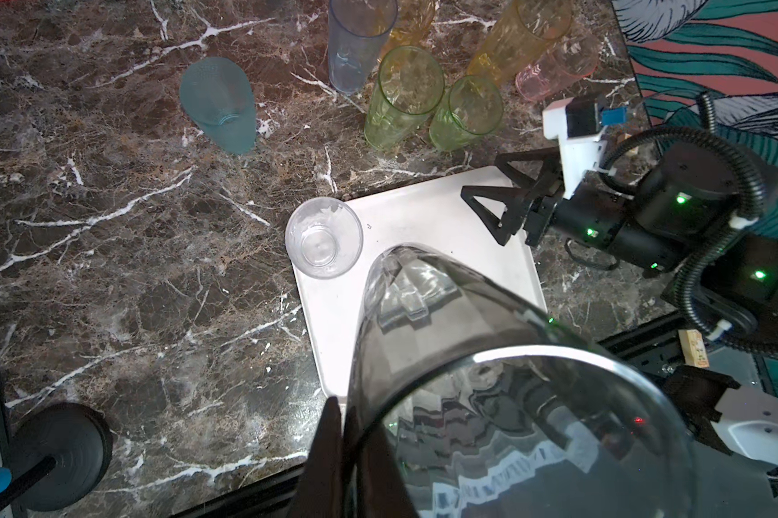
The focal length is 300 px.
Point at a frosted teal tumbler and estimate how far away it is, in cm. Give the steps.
Position in the image: (217, 98)
Opposite edges: (199, 126), (248, 82)
Size in the image = √((248 − 199)² + (126 − 82)²) = 66 px
Physical size ≈ 7.5 cm
Depth = focal length × physical size / size in the image = 300 × 7.5 / 66 = 34.1 cm
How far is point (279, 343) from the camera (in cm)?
44.1
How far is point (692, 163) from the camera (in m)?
0.235
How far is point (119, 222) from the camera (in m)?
0.423
